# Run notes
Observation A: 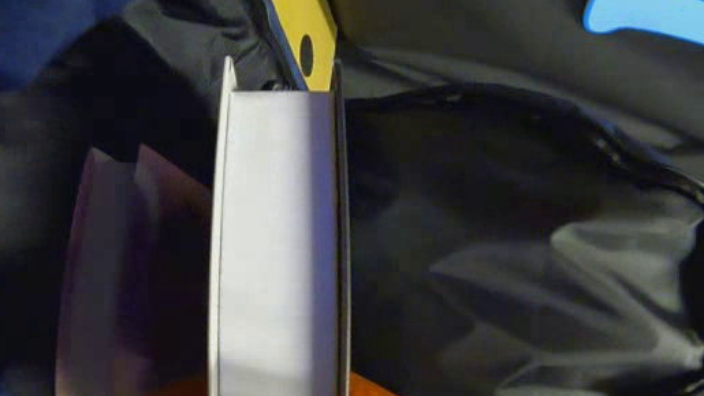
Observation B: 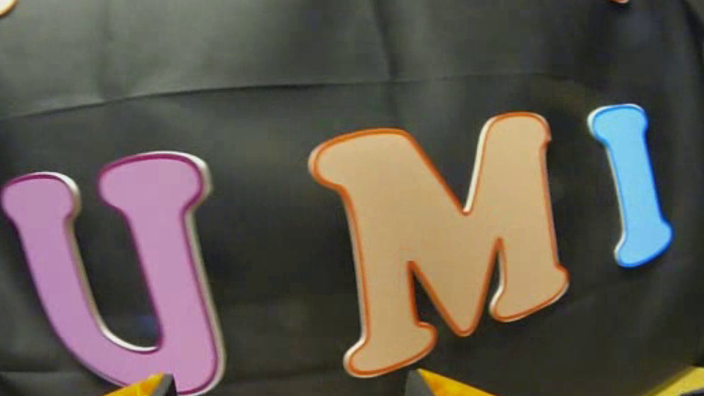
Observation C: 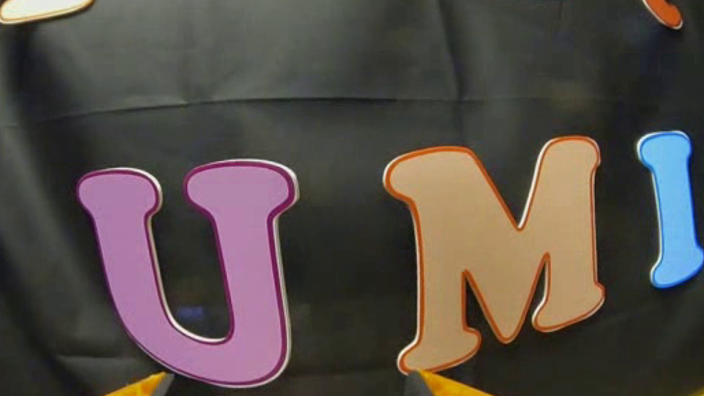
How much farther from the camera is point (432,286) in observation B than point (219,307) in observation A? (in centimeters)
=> 36.3 cm
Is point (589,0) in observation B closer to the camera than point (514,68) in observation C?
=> no
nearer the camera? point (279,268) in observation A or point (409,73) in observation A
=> point (279,268) in observation A
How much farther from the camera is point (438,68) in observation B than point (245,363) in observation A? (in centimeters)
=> 41.8 cm
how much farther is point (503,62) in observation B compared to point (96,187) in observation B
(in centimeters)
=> approx. 14.5 cm
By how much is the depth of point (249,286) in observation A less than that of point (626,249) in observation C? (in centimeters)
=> 45.7 cm
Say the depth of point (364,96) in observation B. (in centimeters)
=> approx. 47.9 cm
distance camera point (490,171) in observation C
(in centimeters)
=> approx. 50.8 cm
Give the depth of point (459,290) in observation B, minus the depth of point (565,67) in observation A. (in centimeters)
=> -7.9 cm
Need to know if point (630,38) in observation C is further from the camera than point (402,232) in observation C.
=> yes
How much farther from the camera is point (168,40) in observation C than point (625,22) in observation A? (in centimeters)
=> 9.2 cm
